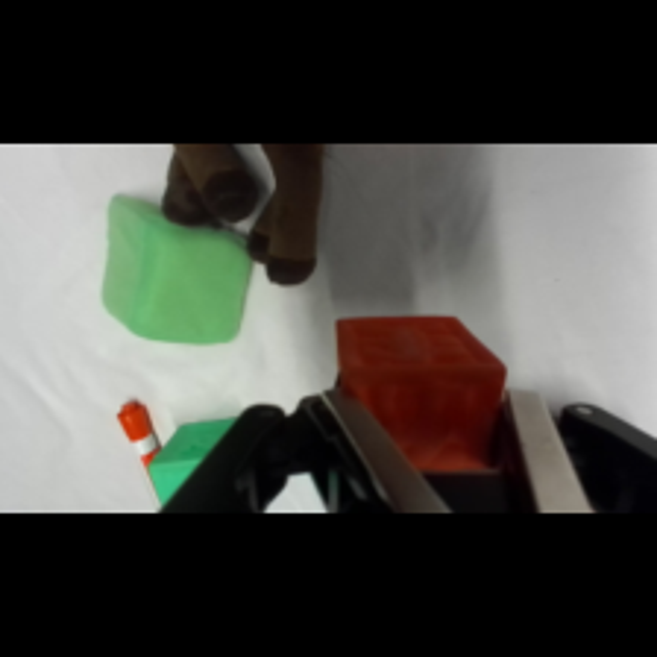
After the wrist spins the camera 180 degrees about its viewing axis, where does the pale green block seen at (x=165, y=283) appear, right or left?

right

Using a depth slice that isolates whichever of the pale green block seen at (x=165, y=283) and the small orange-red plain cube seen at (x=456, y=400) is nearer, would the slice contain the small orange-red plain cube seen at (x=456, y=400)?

yes

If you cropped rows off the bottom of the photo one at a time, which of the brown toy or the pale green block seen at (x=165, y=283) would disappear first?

the pale green block

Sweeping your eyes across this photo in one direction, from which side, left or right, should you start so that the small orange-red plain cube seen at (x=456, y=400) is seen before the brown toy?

right

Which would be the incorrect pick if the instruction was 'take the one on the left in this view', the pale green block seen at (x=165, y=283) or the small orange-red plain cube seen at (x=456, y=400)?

the small orange-red plain cube

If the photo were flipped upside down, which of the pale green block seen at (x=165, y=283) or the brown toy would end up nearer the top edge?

the pale green block

